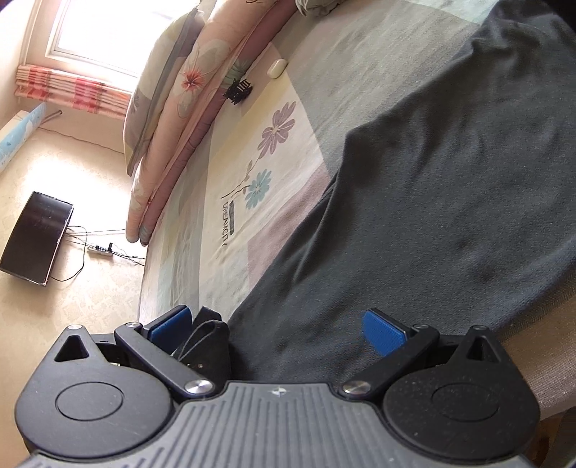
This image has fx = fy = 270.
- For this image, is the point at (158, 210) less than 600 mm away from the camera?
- nope
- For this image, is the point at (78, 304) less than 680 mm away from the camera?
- nope
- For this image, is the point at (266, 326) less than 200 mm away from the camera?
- nope
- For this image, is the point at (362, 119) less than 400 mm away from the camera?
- yep
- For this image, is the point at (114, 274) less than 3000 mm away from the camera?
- yep
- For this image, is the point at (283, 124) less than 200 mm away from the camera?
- nope
